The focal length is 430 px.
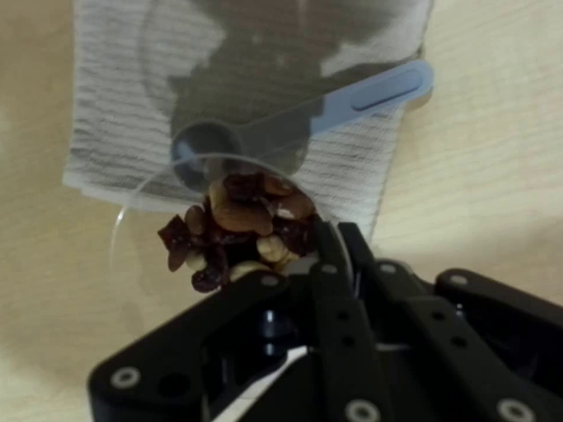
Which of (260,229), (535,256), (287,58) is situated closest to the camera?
(260,229)

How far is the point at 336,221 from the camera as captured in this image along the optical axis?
264 mm

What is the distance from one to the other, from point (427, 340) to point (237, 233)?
0.313 ft

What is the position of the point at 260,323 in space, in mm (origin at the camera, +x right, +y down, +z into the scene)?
(-6, 31, 117)

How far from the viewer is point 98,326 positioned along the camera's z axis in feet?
0.971

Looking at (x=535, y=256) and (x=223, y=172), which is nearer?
(x=223, y=172)

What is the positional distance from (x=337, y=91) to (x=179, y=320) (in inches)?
6.72

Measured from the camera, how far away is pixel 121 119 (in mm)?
245

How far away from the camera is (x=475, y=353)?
0.087m

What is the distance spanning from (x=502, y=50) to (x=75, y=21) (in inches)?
9.42

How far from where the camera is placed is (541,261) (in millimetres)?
290

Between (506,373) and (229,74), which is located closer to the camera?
(506,373)

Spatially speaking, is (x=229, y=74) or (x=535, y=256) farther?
(x=535, y=256)

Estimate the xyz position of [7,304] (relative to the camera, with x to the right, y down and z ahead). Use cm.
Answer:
(-19.1, 6.5, 29.0)

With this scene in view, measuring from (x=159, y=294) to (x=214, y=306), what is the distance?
0.197 m

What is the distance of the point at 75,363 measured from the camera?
11.95 inches

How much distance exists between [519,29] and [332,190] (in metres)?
0.136

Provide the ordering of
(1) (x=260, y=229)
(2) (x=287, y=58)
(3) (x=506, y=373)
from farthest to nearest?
(2) (x=287, y=58)
(1) (x=260, y=229)
(3) (x=506, y=373)

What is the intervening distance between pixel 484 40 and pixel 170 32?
176mm

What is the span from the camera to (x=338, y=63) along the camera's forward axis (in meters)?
0.241

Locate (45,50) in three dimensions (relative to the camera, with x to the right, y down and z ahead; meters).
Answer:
(-0.138, -0.094, 0.245)

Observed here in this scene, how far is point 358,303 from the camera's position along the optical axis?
10.5 cm

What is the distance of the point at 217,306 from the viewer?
10.8 centimetres
